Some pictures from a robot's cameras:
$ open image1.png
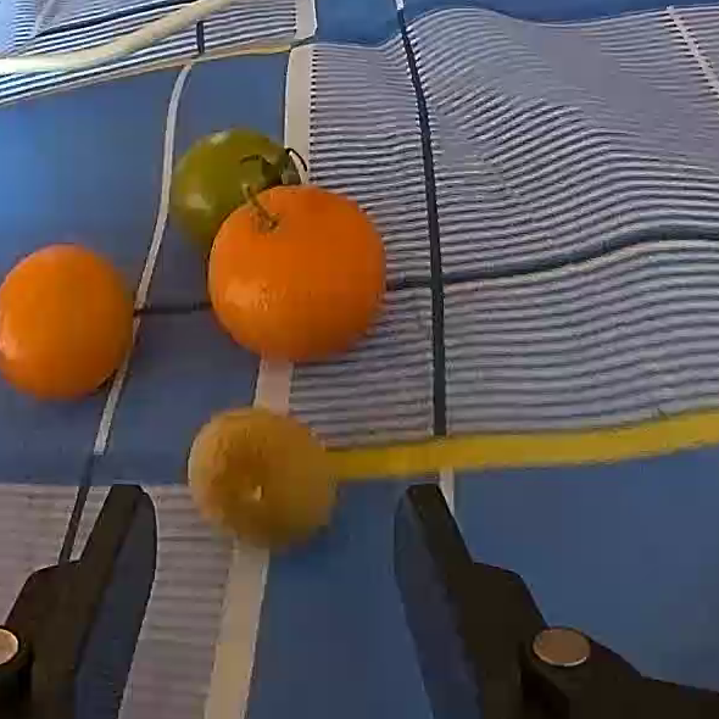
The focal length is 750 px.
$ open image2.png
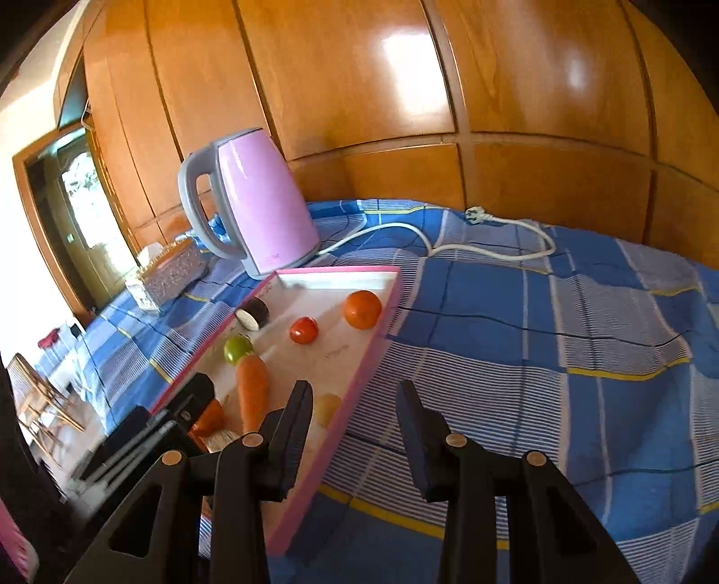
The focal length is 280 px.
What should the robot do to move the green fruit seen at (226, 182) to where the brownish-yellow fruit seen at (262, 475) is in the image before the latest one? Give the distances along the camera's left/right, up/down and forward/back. 1.0 cm to the right; 6.0 cm down; 5.1 cm back
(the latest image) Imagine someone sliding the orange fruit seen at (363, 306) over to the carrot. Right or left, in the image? left
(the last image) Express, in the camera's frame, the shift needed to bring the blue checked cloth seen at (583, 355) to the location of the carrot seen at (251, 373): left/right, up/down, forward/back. 31.3 cm to the left; 1.4 cm down; 4.0 cm forward
